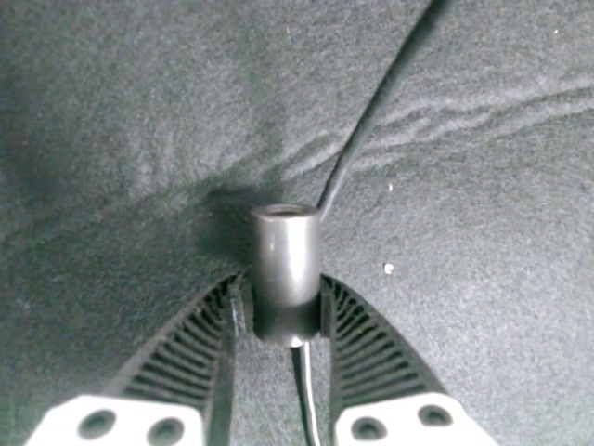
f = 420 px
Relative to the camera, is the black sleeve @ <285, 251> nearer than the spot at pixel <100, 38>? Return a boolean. true
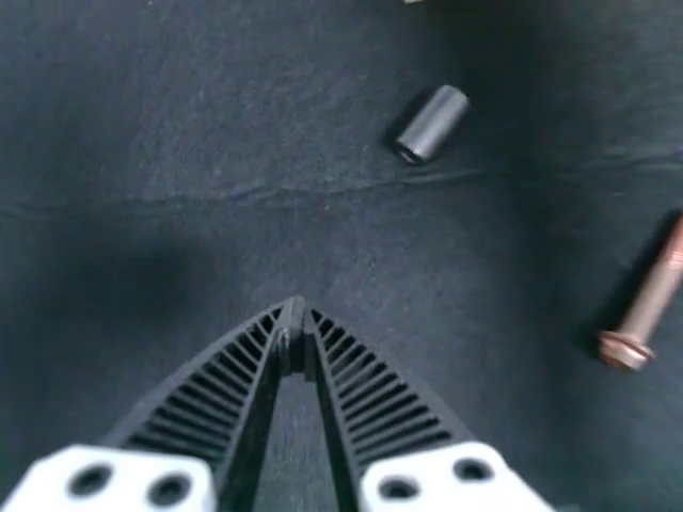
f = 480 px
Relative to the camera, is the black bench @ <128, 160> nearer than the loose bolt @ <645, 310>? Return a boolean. false
